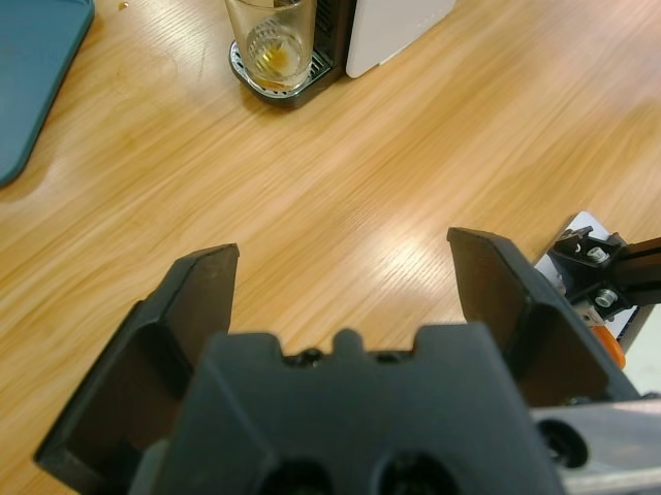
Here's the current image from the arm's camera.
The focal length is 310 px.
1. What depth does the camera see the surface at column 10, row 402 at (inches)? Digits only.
9
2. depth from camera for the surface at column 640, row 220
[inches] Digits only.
14
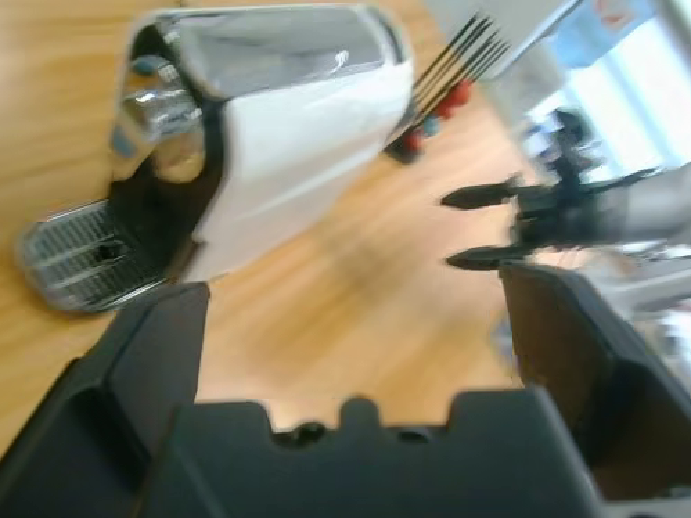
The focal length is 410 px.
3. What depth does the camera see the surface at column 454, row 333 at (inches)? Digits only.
23
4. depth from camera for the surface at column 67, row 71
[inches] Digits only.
16
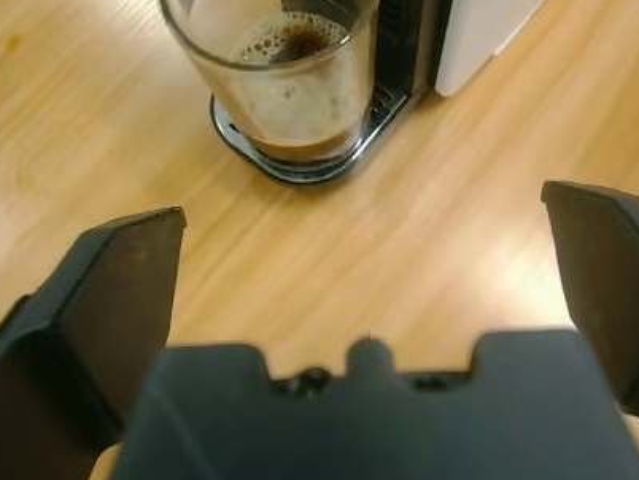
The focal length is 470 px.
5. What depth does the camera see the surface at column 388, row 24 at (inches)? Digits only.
8
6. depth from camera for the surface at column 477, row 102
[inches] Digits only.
10
